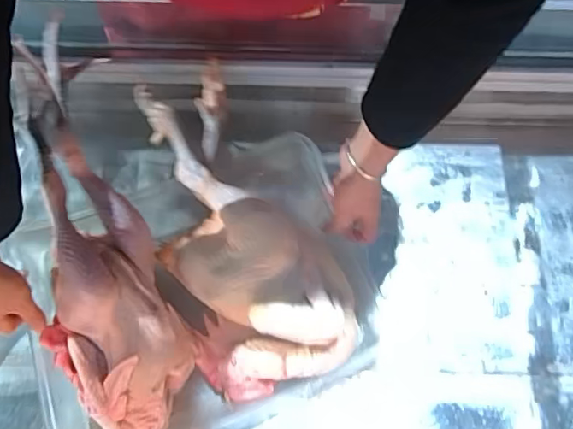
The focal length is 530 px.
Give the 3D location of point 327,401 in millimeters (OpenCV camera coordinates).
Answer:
(54, 244, 688)

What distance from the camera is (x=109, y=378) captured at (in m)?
0.558

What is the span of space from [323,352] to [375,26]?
0.394 metres

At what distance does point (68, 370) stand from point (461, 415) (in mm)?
468

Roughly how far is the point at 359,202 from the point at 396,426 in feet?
0.966

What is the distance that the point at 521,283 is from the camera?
70.0 cm

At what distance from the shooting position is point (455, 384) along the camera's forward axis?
664 millimetres

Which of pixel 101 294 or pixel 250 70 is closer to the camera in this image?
pixel 101 294

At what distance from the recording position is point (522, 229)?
2.394 ft

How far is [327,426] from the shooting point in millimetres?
675

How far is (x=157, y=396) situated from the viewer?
22.72 inches

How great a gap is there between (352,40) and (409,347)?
0.402m

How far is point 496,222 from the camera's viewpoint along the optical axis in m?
0.735

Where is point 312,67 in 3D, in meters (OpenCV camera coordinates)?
(0.034, -0.190, 0.685)

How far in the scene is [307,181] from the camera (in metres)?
0.711

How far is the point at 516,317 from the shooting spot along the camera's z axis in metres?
0.687

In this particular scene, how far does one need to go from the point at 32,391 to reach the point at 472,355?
1.793ft

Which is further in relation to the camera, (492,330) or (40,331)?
(492,330)

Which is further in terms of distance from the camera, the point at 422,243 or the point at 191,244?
the point at 422,243

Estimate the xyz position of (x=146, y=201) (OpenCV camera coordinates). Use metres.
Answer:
(-0.194, -0.018, 0.733)

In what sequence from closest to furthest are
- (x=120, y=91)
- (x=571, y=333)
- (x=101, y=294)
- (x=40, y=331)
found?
(x=101, y=294)
(x=40, y=331)
(x=571, y=333)
(x=120, y=91)

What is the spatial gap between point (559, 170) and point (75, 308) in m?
0.668

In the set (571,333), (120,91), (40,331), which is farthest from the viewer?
(120,91)
